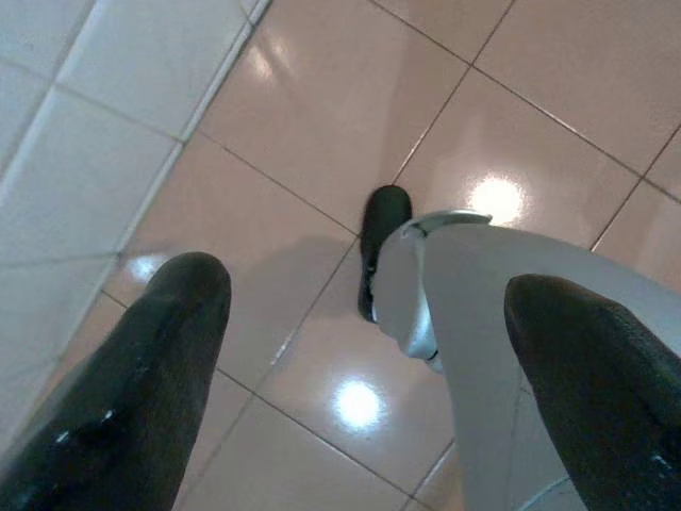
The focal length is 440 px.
From the lens, the spot at (643, 99) is about 0.600m away.
Measured point to point, the spot at (301, 39) and the spot at (576, 79) are 0.385m apart.
From the lens, the spot at (641, 230) is about 0.627m away.
Between the spot at (643, 99) and the spot at (641, 230), the distance is 0.183m.
The estimated depth of the spot at (223, 208) from the camera is 0.633m.
The spot at (301, 39) is at a depth of 0.600m.
The spot at (19, 355) lies at a distance from the spot at (223, 208) of about 0.345m.
